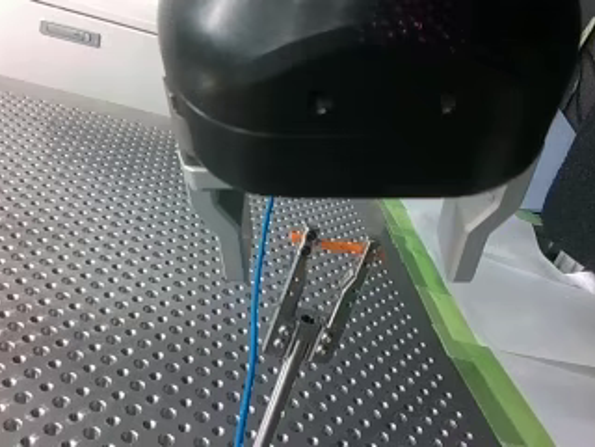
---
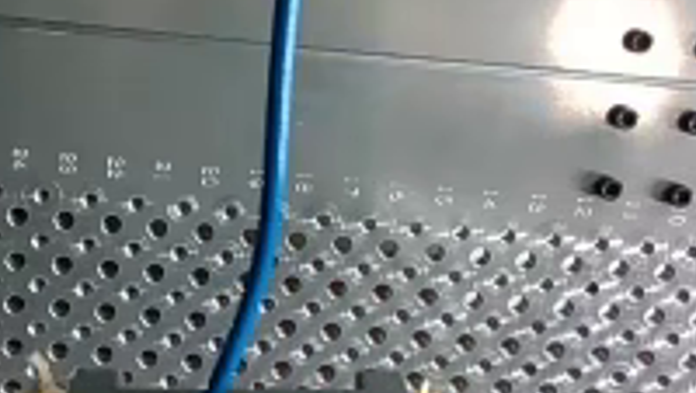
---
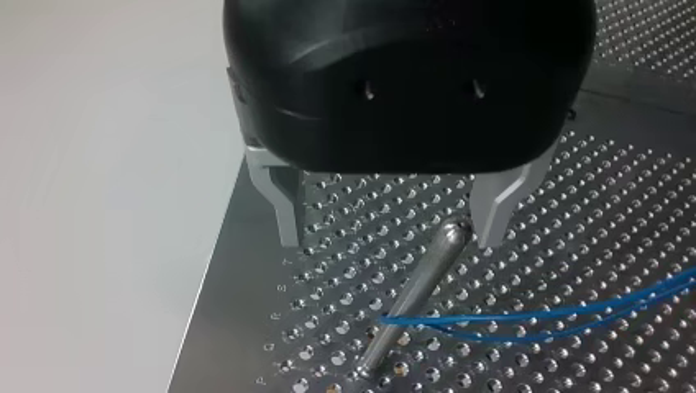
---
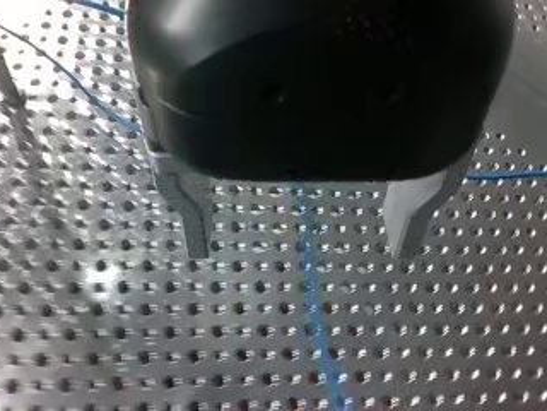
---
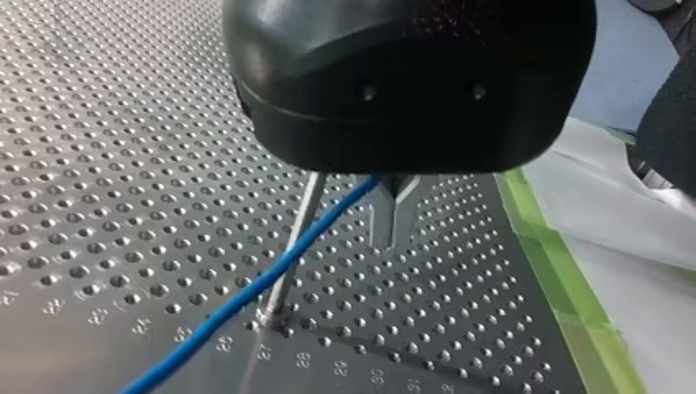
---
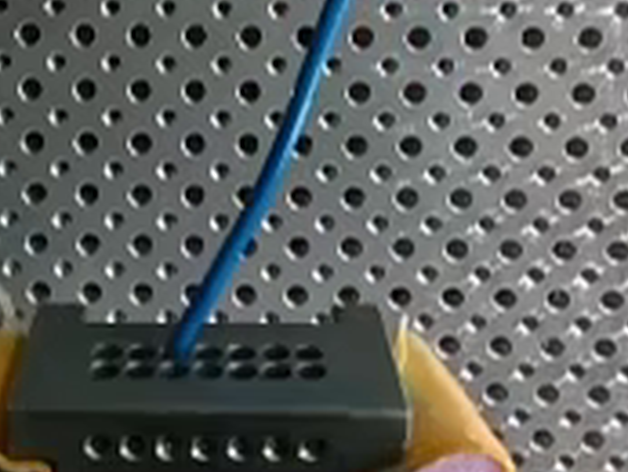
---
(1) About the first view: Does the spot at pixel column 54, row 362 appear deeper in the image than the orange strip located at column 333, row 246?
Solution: Yes.
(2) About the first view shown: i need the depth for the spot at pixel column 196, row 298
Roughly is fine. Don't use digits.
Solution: Forty-five centimetres.
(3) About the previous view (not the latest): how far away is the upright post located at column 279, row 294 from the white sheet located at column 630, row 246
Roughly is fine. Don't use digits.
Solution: Thirty-nine centimetres.
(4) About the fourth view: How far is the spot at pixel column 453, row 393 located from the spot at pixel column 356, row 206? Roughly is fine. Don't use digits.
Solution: Thirteen centimetres.
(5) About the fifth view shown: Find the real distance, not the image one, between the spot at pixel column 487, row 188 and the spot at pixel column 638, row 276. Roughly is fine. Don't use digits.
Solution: Fifteen centimetres.
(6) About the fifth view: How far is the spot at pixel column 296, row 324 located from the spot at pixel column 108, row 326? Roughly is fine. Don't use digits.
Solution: Nine centimetres.
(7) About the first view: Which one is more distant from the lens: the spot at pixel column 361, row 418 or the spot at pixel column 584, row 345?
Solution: The spot at pixel column 584, row 345.
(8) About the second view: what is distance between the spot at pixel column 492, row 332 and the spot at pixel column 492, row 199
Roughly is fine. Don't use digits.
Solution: Six centimetres.
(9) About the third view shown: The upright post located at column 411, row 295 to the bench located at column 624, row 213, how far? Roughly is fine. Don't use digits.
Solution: Twenty-nine centimetres.
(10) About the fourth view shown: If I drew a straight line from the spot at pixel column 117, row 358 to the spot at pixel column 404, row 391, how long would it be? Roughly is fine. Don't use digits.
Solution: Seventeen centimetres.
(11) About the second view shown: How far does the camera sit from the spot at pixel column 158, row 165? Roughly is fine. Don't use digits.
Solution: Forty-four centimetres.
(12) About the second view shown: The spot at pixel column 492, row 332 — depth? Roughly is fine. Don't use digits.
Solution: Forty-seven centimetres.
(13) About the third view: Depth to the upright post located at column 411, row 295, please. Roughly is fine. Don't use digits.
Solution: Twenty-two centimetres.
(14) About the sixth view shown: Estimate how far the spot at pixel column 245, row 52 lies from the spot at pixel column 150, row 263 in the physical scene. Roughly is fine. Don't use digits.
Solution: Nine centimetres.
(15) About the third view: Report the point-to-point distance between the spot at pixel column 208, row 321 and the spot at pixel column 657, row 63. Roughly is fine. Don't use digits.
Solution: Fifty-six centimetres.
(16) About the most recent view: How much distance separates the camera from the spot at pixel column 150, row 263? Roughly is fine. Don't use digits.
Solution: Forty-two centimetres.
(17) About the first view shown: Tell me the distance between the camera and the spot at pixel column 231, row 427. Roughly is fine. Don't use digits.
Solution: Thirty-four centimetres.
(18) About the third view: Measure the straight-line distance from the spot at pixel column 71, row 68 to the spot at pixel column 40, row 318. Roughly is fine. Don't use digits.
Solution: Twenty-three centimetres.
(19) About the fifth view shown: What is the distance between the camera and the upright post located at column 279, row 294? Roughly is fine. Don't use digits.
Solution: Twenty-six centimetres.
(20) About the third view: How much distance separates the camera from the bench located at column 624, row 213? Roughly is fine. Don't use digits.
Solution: Forty-two centimetres.
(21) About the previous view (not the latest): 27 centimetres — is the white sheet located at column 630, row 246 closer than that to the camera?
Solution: No.
